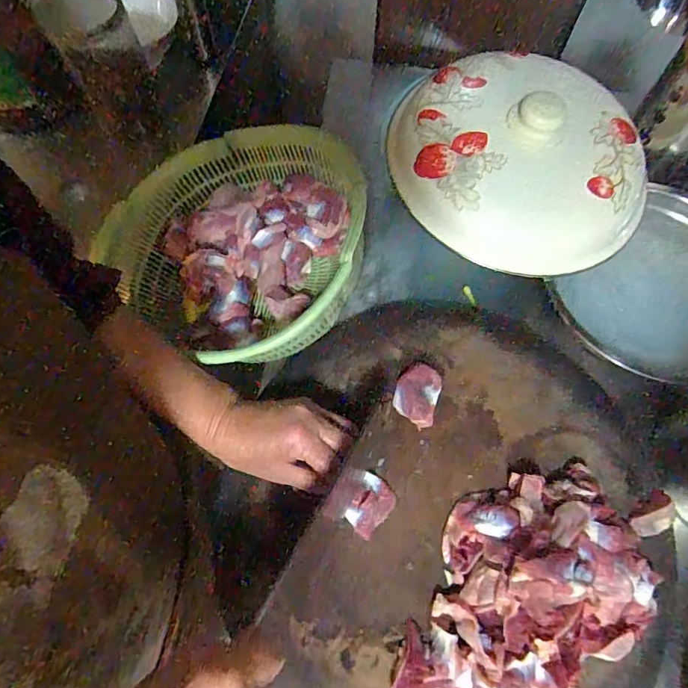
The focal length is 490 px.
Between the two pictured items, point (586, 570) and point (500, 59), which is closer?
point (586, 570)

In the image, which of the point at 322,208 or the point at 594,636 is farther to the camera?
the point at 322,208

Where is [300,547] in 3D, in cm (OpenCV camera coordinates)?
(-3.6, 16.7, 41.0)

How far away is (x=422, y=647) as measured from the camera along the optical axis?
0.391m

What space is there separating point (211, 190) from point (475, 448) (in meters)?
0.414

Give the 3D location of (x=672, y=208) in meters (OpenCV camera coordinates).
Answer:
(0.366, -0.152, 0.529)

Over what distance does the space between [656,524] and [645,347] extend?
0.232 meters

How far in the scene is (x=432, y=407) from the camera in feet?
1.503

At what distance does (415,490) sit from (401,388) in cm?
9.1

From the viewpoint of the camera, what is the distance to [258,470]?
1.334ft

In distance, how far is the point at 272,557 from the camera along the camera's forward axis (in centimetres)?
40.4

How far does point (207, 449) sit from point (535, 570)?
26.7cm

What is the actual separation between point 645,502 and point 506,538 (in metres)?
0.139

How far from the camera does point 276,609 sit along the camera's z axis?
0.394 m

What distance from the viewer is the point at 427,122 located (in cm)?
47.9

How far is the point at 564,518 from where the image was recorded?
38.5 cm

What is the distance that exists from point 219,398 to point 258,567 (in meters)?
0.139

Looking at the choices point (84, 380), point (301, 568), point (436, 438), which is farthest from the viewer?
point (436, 438)

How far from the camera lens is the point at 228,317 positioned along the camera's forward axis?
0.517 m

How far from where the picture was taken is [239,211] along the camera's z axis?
54.2cm

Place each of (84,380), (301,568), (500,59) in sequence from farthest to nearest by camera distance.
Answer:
(500,59) → (301,568) → (84,380)

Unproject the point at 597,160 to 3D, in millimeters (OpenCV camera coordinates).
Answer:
(247, -180, 465)
